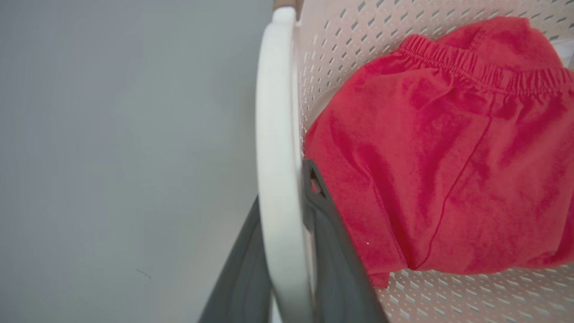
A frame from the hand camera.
how far is point <175, 250> from point <159, 224> in real life -> 28 millimeters
How much is the distance from point <102, 261> to point <243, 153>? -> 168 millimeters
How far is point <174, 283> from where the picture was taken? -> 197 millimeters
Along the viewing direction, how far away is point <175, 250>? -> 200 millimeters
how far away is point <235, 166> from point <171, 113> -> 82 millimeters
For this image, determine the depth of point <171, 113>. -> 213 millimeters
For this image, determine the depth of point <159, 224>. -> 202 millimeters
